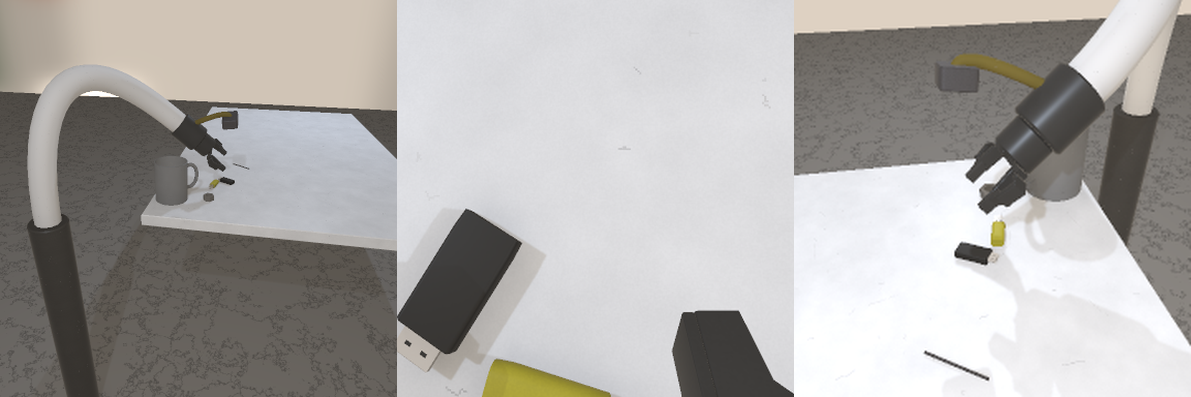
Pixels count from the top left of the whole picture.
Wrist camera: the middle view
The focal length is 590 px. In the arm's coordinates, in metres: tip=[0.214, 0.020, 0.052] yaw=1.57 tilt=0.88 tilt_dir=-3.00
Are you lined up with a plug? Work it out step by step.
Plug: at (453, 289)
Spot straight below the gripper: (537, 309)
Gap right in the picture ≈ -0.025 m
Gap up in the picture ≈ 0.007 m
Picture right, in the arm's axes = (cos(yaw), sin(yaw)) = (cos(1.57), sin(1.57)) = (0.001, 1.000)
Picture up, in the arm's axes = (-sin(yaw), cos(yaw)) = (-1.000, 0.001)
Move = gap right * picture right + gap up * picture up = -0.025 * (0.001, 1.000) + 0.007 * (-1.000, 0.001) = (-0.007, -0.025) m
New position = tip + move = (0.214, 0.020) + (-0.007, -0.025) = (0.207, -0.005) m
Length of the move = sqrt((-0.007)^2 + (-0.025)^2) = 0.026 m
Lined up (within 0.02 m)? 0.026 >= 0.02, so no
